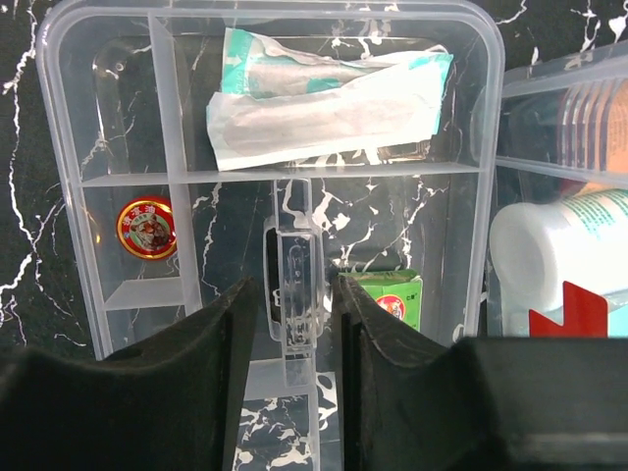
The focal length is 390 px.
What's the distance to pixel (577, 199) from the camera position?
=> Pixel (577, 199) appears at a camera distance of 142 mm.
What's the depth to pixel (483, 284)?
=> In camera coordinates, pixel (483, 284) has a depth of 193 mm.
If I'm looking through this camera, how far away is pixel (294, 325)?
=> Looking through the camera, pixel (294, 325) is about 182 mm away.
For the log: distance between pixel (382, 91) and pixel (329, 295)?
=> Measured point to point, pixel (382, 91) and pixel (329, 295) are 91 mm apart.
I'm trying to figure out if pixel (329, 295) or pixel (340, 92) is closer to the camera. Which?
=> Of pixel (329, 295) and pixel (340, 92), the one in front from the camera's view is pixel (340, 92).
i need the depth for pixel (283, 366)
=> In this image, the depth of pixel (283, 366) is roughly 187 mm.
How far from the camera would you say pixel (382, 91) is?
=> The distance between the lens and pixel (382, 91) is 140 mm.
